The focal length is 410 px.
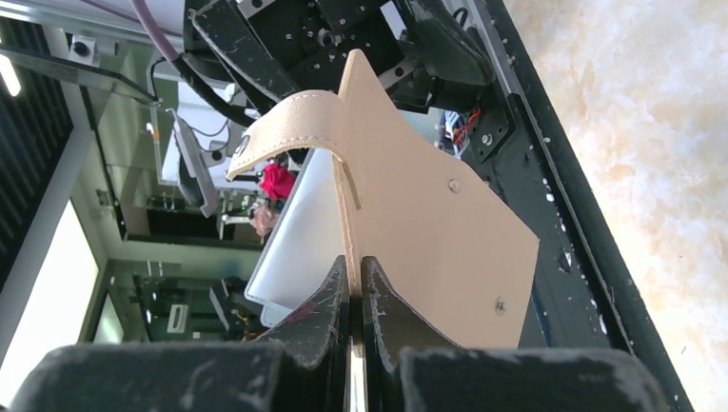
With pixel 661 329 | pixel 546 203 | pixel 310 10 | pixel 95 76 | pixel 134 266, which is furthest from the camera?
pixel 134 266

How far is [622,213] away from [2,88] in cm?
429.8

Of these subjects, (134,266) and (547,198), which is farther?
(134,266)

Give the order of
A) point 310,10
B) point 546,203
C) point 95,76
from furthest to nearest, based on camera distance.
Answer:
point 95,76 > point 546,203 > point 310,10

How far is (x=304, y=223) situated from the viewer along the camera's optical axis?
17.0cm

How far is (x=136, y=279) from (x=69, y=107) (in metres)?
1.94

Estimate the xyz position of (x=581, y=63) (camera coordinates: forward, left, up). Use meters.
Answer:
(0.374, -0.201, 0.132)

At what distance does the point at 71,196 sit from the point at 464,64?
501.5 centimetres

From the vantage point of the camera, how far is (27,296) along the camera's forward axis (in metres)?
3.50

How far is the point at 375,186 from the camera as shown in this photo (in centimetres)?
16.1

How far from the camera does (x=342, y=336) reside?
0.256 feet

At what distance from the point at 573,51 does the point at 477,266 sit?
11.77 inches

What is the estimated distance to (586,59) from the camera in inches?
14.54

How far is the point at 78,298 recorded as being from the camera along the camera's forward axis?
170.94 inches

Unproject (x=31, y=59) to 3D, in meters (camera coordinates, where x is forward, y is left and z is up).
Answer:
(0.712, 0.574, 0.253)

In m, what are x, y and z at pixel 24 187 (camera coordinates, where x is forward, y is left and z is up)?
(3.632, 2.993, 0.160)

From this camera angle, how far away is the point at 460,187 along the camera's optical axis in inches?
7.83

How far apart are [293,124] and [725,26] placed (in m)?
0.30

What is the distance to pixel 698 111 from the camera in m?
0.27

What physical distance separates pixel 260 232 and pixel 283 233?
332.3cm

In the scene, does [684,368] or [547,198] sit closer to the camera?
[684,368]

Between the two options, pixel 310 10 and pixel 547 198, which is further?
pixel 547 198

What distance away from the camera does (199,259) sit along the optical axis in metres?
4.83
